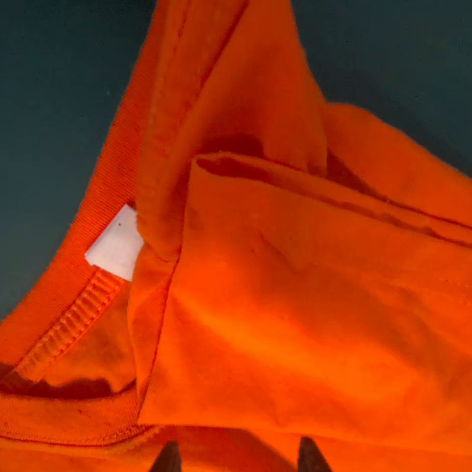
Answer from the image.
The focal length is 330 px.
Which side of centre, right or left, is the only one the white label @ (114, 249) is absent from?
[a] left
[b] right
[b] right
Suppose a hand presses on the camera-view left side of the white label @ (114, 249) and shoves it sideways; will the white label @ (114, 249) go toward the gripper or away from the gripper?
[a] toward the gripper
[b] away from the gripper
[a] toward the gripper
